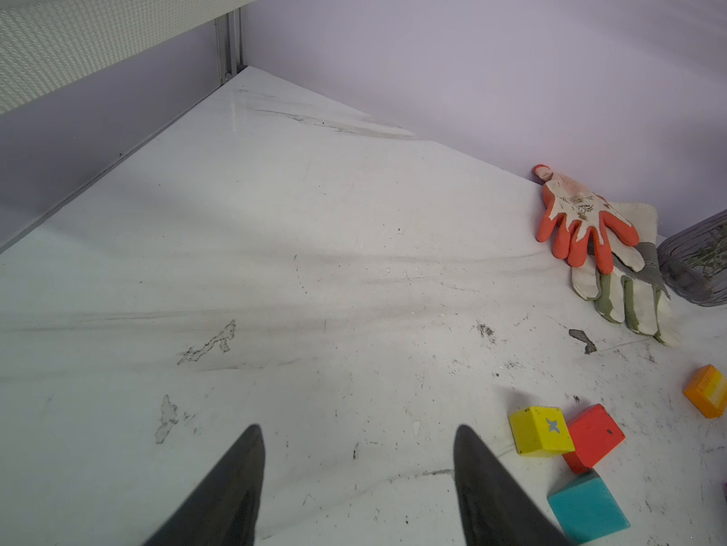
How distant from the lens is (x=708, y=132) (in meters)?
0.43

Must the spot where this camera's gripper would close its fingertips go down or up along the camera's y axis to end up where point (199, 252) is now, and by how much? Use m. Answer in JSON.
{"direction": "up", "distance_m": 0.067}

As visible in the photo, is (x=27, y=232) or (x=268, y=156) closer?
(x=27, y=232)

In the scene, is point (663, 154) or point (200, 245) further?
point (663, 154)

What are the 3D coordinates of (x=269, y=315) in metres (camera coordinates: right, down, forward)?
(-0.081, 0.034, 0.264)

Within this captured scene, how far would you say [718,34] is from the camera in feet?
1.19

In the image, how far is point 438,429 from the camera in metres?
0.25

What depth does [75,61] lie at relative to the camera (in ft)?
0.54

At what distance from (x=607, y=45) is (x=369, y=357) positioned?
47.9cm

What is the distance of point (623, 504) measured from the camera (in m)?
0.25

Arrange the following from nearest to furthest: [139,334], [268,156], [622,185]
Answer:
1. [139,334]
2. [268,156]
3. [622,185]

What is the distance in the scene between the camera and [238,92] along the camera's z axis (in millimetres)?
442

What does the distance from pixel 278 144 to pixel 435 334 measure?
297 millimetres

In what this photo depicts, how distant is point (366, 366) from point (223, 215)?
0.653ft

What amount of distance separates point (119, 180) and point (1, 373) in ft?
0.60

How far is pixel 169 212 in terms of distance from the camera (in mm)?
297

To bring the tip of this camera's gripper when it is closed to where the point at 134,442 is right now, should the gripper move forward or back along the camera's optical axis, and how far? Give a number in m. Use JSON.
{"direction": "forward", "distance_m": 0.099}

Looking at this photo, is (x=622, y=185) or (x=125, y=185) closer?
(x=125, y=185)

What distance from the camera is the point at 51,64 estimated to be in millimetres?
154

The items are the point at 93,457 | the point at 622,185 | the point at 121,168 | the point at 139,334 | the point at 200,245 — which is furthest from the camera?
the point at 622,185

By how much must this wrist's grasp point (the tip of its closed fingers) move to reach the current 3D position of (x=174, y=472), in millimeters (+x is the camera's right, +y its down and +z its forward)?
(-116, 65, 96)

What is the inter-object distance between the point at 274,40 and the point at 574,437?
61.1 cm

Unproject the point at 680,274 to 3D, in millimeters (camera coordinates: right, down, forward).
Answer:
(435, 2, 423)

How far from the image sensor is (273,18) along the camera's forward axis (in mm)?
463

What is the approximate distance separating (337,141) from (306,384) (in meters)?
0.32

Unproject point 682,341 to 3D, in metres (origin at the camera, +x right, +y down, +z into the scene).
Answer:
(0.378, 0.076, 0.366)

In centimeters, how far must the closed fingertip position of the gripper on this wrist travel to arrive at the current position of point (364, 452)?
14.7
